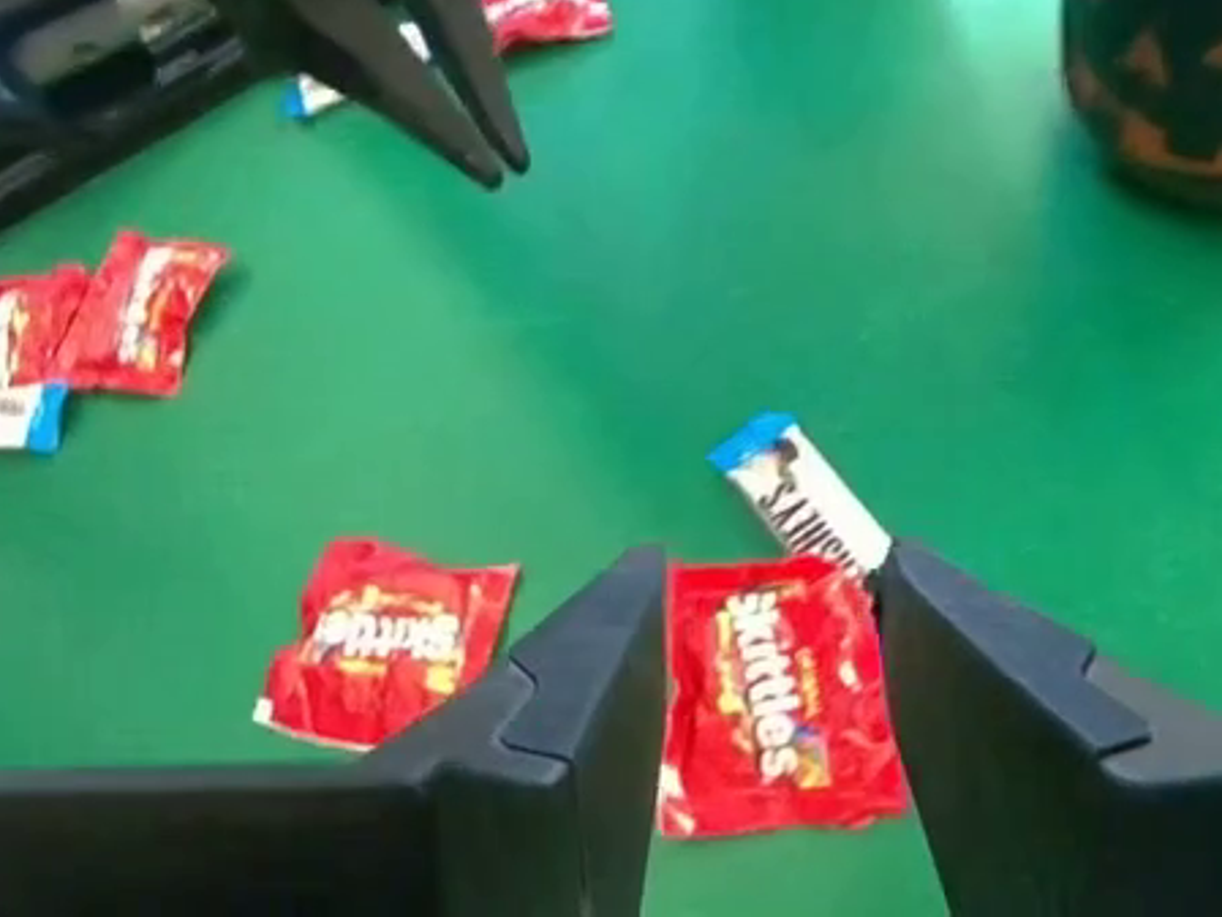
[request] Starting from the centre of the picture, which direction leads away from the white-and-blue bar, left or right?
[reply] left
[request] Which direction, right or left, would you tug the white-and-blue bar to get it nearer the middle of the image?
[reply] left
